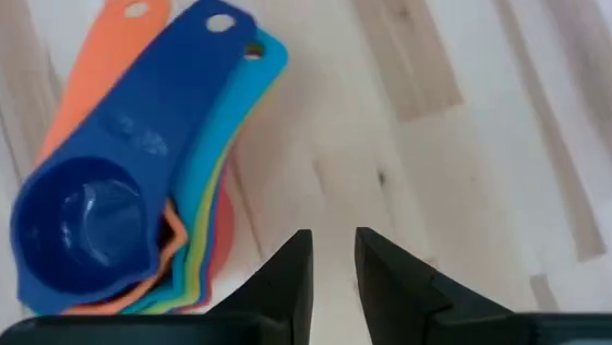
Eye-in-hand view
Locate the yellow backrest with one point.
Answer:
The camera can't see the yellow backrest from here.
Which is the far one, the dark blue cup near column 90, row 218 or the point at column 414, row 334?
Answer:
The dark blue cup near column 90, row 218.
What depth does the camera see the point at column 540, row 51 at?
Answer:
Roughly 200 mm.
